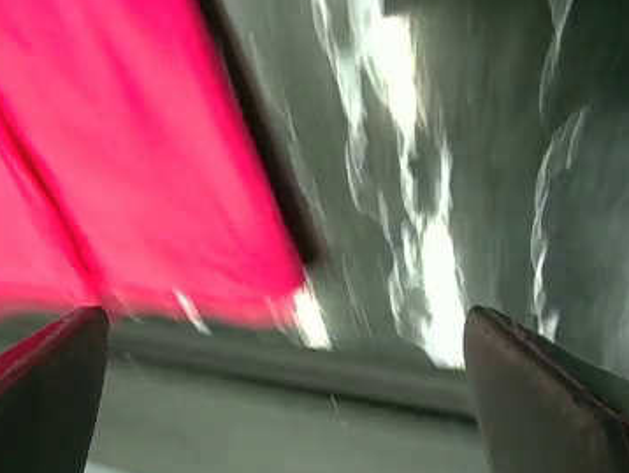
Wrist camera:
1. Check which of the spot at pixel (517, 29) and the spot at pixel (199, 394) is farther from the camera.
Probably the spot at pixel (199, 394).
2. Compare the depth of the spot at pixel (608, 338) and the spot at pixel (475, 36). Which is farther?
That would be the spot at pixel (608, 338).
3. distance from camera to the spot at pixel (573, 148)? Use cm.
Roughly 16.9 cm.
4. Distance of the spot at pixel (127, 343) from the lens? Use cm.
The depth is 32.7 cm.
